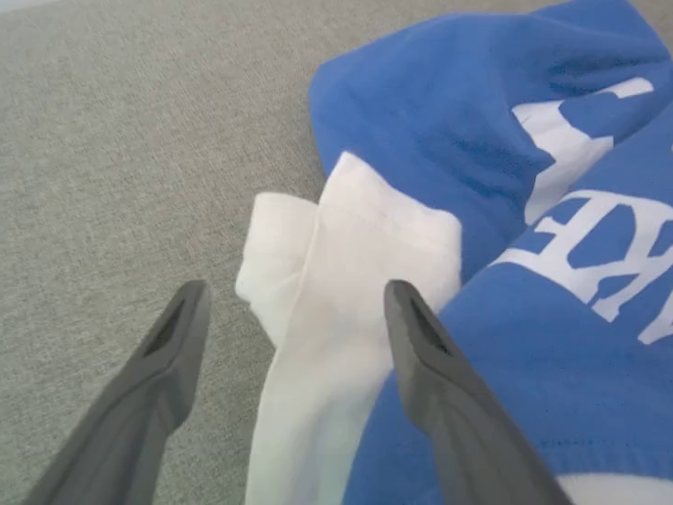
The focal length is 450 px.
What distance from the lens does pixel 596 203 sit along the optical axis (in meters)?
0.132

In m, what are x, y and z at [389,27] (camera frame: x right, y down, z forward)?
(0.032, -0.135, 0.265)

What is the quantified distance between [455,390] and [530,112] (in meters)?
0.140

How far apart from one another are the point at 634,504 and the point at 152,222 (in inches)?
6.53

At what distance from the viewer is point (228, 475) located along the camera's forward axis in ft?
0.438

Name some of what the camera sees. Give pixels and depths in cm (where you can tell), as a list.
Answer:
- blue cloth (646, 186): 13.4 cm
- white sleeve (335, 279)

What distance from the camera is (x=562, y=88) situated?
0.598ft

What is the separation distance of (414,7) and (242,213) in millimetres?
198

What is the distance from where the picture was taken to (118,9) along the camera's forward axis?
255mm

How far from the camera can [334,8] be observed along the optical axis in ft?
0.896

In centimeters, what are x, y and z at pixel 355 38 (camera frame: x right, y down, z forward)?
(1.1, -12.3, 25.4)

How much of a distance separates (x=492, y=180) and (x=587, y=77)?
60 millimetres

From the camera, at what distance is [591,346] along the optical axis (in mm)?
123

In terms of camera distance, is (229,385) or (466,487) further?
(229,385)

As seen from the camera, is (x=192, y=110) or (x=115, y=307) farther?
(x=192, y=110)

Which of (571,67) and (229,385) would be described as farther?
(571,67)

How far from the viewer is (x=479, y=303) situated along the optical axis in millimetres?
119

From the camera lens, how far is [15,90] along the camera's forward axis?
0.202m
